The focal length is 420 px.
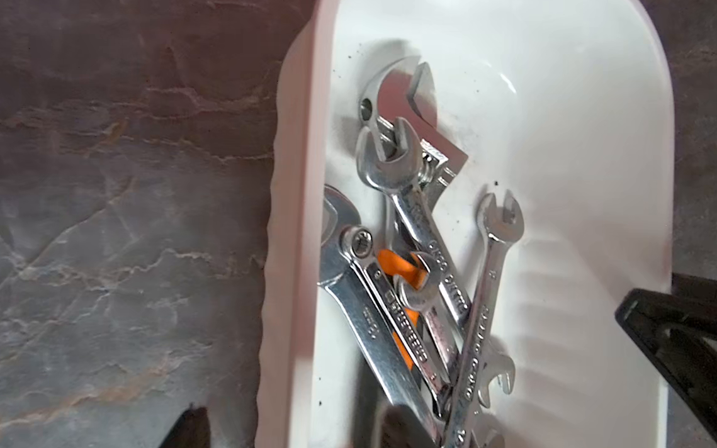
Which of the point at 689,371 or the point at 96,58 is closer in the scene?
the point at 96,58

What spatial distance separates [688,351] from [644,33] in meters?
0.116

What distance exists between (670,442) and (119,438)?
347mm

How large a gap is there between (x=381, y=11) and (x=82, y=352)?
0.562 ft

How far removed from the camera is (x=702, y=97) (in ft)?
1.097

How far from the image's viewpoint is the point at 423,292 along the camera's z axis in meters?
0.193

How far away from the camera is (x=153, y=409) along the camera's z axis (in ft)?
0.508

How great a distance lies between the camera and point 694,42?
328 millimetres

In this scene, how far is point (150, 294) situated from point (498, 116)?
0.622 ft

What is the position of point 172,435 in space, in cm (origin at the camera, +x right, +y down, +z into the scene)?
(-3.7, 3.9, 8.3)

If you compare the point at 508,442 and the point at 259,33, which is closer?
the point at 259,33

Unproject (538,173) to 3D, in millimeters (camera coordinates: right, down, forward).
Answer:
(90, -25, 234)

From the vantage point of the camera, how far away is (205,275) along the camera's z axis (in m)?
0.162

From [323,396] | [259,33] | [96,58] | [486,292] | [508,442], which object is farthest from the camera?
[508,442]

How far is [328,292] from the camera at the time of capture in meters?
0.176

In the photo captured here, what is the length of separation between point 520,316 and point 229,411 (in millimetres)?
154

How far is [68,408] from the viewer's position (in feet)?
0.459

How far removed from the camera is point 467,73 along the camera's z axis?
8.70 inches

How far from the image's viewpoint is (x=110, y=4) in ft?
0.450

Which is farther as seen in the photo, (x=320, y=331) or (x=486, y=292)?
(x=486, y=292)

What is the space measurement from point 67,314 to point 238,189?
0.244 feet

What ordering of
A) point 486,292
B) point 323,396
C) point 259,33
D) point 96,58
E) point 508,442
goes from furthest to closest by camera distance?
point 508,442, point 486,292, point 323,396, point 259,33, point 96,58

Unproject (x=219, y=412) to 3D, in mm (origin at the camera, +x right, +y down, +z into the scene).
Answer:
(-56, 70, 168)
